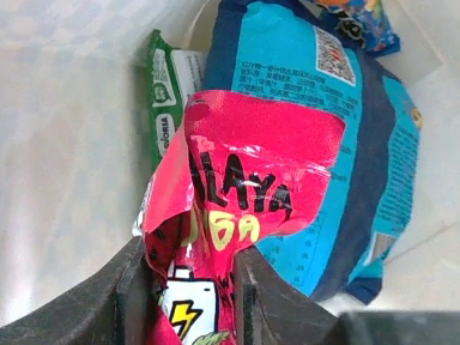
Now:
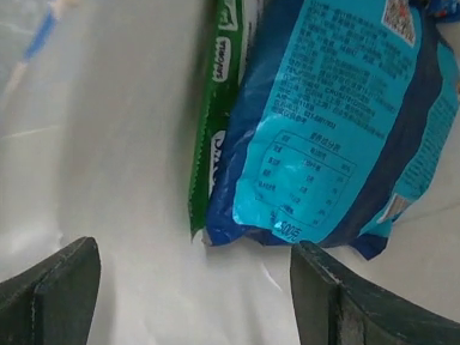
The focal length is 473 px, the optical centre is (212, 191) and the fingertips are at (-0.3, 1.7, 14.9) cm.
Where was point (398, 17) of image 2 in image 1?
[332, 61]
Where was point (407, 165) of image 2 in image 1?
[380, 202]
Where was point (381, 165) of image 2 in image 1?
[352, 208]
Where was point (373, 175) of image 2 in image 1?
[345, 219]
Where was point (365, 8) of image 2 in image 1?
[298, 60]
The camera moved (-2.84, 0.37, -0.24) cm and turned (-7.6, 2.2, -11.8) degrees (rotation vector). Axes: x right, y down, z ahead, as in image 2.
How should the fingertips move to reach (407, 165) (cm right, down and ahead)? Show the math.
In image 1: (380, 202)
Lens distortion: small
With the camera's turn undone = (380, 202) rotated by (7.6, -2.2, 11.8) degrees = (361, 172)
Shift in x = 361 - 407 = -46 px
Pixels from centre = 361 - 212 = 149 px
Depth = (focal length * move right - pixels from centre * move ahead) / shift = (473 * (-2.84) - 149 * (-0.24)) / (-46) = (-1343.32 - (-35.76)) / (-46) = -1307.56 / (-46) = 28.4 cm
Right of the camera = (x - centre x) * depth / focal length = (407 - 212) * 28.4 / 473 = 11.7 cm
Down from the camera = (y - centre y) * depth / focal length = (165 - 191) * 28.4 / 473 = -1.6 cm
Offset = (right, down, depth) - fingertips = (11.7, -1.6, 28.4) - (-0.3, 1.7, 14.9) = (12.0, -3.3, 13.5) cm
Between the fingers? no
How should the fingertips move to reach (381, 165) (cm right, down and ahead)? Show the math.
In image 1: (352, 208)
Lens distortion: small
With the camera's turn undone = (352, 208) rotated by (7.6, -2.2, 11.8) degrees = (333, 172)
Shift in x = 333 - 381 = -48 px
Pixels from centre = 333 - 212 = 121 px
Depth = (focal length * move right - pixels from centre * move ahead) / shift = (473 * (-2.84) - 121 * (-0.24)) / (-48) = (-1343.32 - (-29.04)) / (-48) = -1314.28 / (-48) = 27.4 cm
Right of the camera = (x - centre x) * depth / focal length = (381 - 212) * 27.4 / 473 = 9.8 cm
Down from the camera = (y - centre y) * depth / focal length = (165 - 191) * 27.4 / 473 = -1.5 cm
Offset = (right, down, depth) - fingertips = (9.8, -1.5, 27.4) - (-0.3, 1.7, 14.9) = (10.1, -3.2, 12.5) cm
Between the fingers? no
